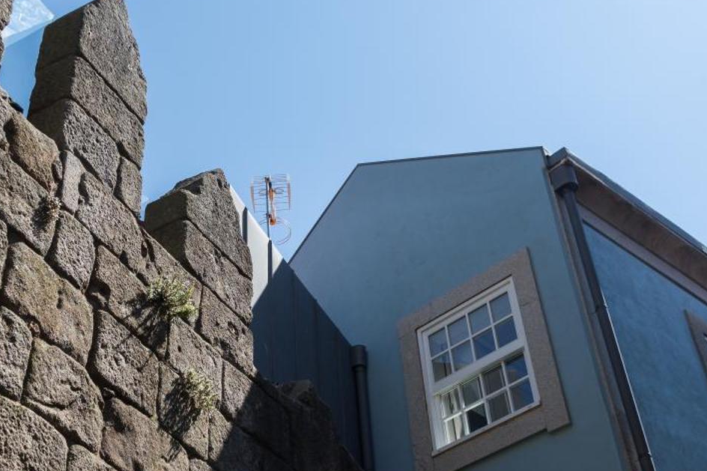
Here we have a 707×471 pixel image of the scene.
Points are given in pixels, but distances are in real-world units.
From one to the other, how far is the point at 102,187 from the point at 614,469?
148 inches

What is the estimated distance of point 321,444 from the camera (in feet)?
17.3

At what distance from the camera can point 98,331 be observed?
3948mm

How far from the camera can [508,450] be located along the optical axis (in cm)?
698

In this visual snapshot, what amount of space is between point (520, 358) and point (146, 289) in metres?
3.77

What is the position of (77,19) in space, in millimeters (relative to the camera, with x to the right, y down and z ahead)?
(-1238, -969, 4534)

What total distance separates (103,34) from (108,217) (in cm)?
94

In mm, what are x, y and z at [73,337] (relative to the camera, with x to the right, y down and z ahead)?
(-1055, 384, 3798)

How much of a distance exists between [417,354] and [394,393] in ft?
1.16

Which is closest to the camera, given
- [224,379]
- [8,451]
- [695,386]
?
[8,451]

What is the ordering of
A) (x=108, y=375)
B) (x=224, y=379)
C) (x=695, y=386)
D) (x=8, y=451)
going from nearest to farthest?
(x=8, y=451) < (x=108, y=375) < (x=224, y=379) < (x=695, y=386)

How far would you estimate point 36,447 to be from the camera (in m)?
3.41

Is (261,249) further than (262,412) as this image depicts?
Yes

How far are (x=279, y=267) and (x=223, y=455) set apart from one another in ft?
10.7

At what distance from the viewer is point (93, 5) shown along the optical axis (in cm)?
466

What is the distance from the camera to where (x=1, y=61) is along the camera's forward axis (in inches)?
155

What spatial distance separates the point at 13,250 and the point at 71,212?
438 millimetres

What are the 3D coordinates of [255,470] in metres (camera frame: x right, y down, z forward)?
(-0.45, 1.07, 4.64)

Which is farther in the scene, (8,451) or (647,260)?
(647,260)

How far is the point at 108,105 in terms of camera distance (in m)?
4.50

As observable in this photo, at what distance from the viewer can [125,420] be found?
392 cm

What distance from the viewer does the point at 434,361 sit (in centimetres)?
795

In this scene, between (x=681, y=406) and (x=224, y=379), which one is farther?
(x=681, y=406)
